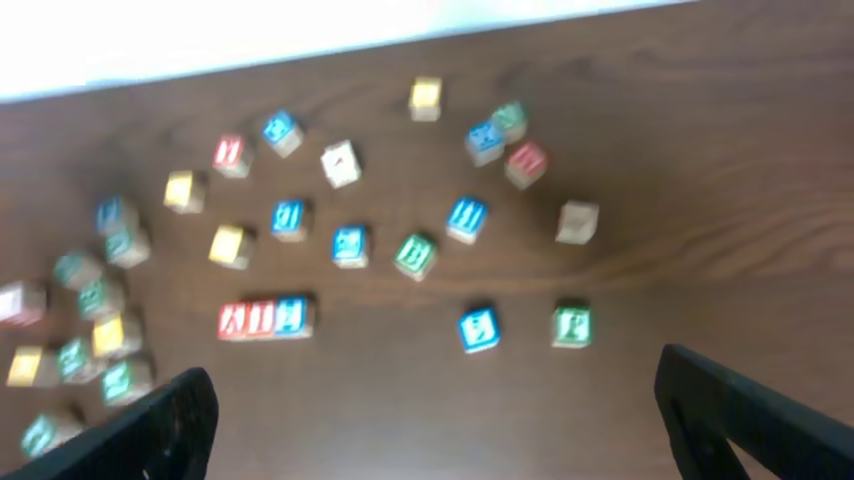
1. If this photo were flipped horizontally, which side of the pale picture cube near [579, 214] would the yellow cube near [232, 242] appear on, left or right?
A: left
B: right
B: right
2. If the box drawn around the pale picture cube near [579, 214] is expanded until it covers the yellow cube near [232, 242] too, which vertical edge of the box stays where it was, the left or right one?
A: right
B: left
A: right
